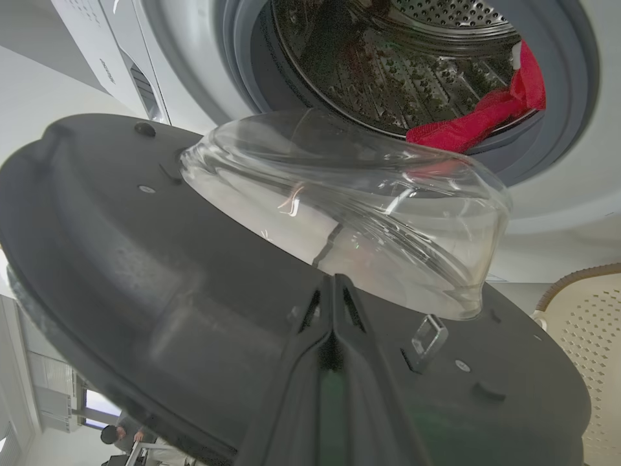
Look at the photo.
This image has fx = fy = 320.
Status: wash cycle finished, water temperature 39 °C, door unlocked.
### The steel drum at column 425, row 58 to pixel column 437, row 65, how far?
approx. 2.5 cm

### Which one is closer up, the steel drum at column 425, row 58 or pixel column 571, row 221?
pixel column 571, row 221

### Estimate the camera's range to pixel column 168, row 97.
approx. 42.5 cm

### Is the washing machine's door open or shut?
It is open, swung out away from the machine.

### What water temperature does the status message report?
39 °C

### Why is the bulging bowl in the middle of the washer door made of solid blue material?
It isn't blue or opaque; the bowl is clear and see-through.

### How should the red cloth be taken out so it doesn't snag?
Grip it firmly and pull it slowly out through the round opening, keeping it clear of the door's latch.

### Pixel column 447, row 25 or pixel column 305, row 97: which one is nearer the camera?
pixel column 305, row 97

